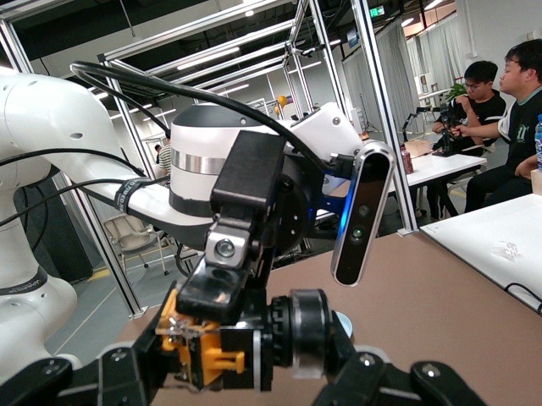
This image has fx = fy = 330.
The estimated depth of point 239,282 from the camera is 13.3cm.
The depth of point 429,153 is 248.8cm.
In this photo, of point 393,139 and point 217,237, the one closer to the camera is point 217,237.
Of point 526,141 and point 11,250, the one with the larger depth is point 526,141.
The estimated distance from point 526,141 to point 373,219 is 220.7cm.
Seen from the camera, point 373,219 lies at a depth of 20.7cm.
